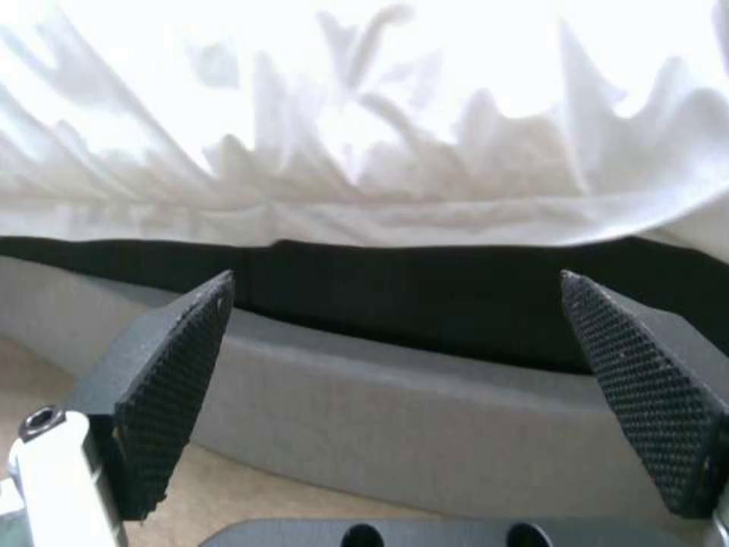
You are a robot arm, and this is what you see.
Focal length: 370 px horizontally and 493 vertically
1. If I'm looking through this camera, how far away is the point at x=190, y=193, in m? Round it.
About 0.34 metres
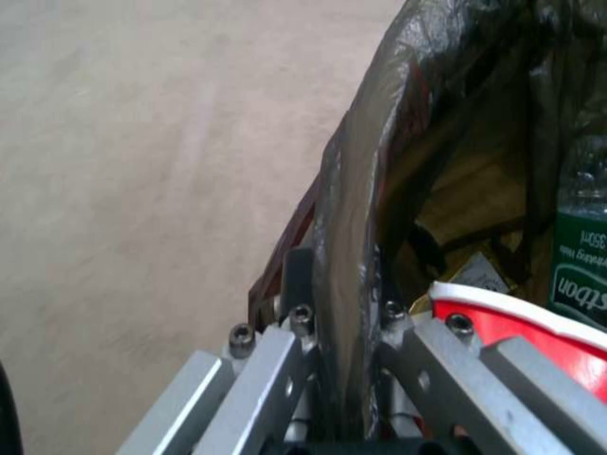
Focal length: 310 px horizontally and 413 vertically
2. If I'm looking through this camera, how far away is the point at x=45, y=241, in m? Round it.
About 0.44 metres
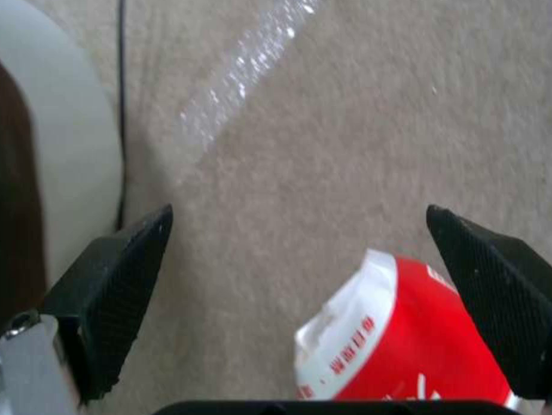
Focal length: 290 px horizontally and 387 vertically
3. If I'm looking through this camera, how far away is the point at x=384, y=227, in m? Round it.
About 0.24 metres
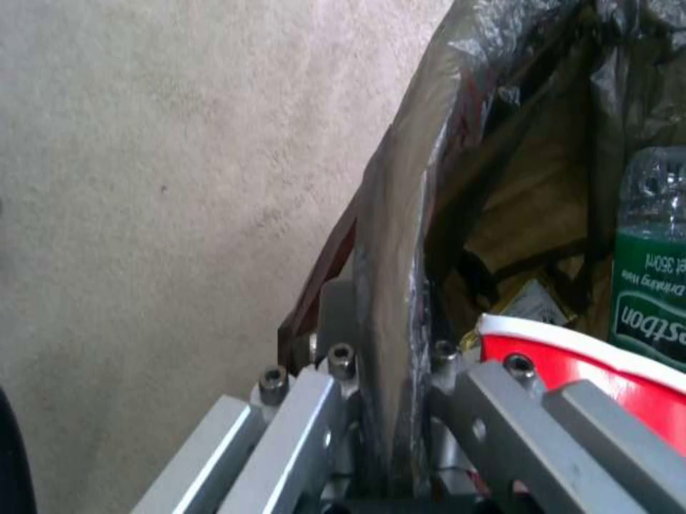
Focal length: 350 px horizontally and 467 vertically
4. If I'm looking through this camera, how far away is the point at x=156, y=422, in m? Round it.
About 0.34 metres
